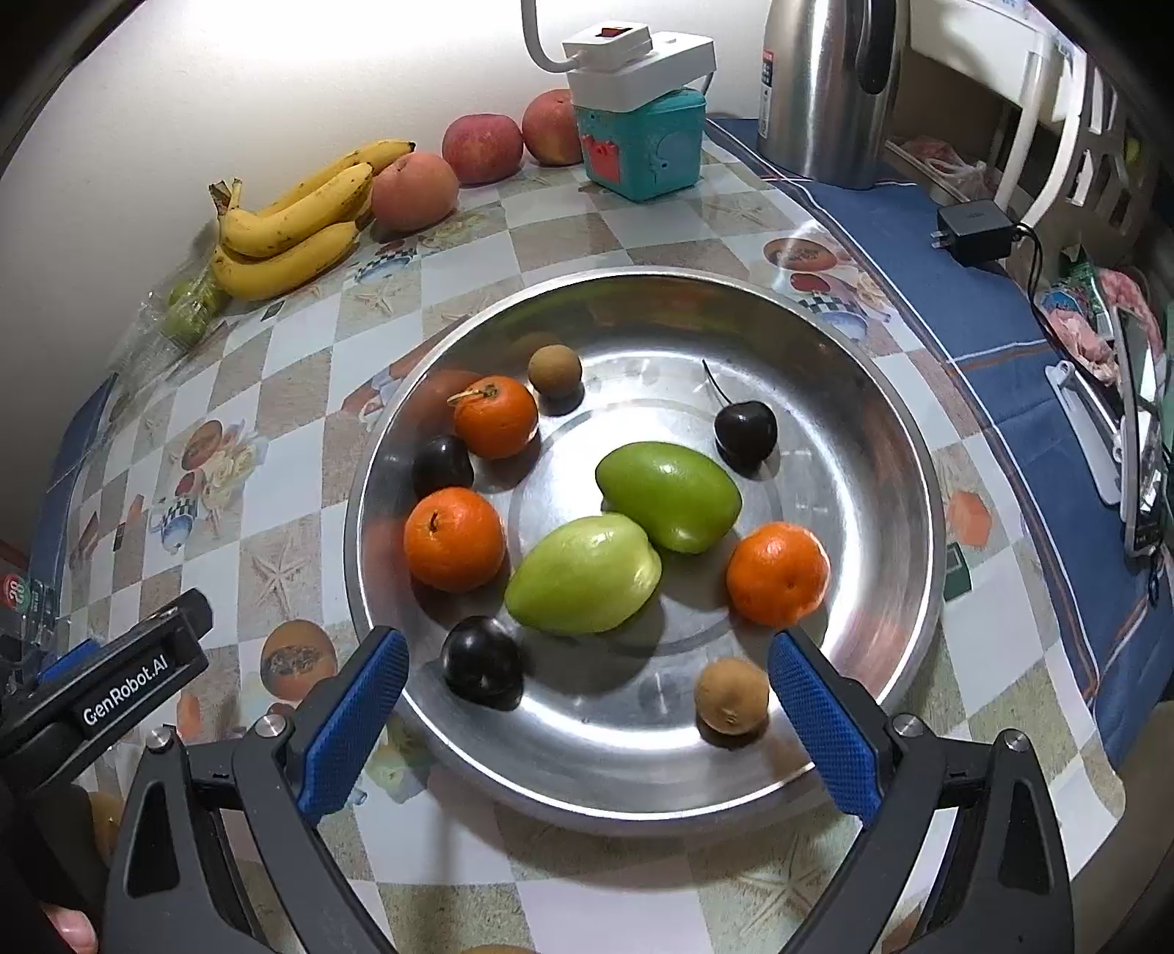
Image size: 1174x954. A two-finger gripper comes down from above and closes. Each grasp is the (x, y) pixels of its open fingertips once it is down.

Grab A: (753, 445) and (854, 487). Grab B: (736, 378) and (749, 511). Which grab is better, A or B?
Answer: B

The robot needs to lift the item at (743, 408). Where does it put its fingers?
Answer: [[690, 420], [795, 460]]

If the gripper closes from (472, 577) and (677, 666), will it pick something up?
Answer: No

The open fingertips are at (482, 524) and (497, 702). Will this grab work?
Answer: No

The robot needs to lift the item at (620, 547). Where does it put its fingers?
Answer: [[587, 511], [588, 667]]

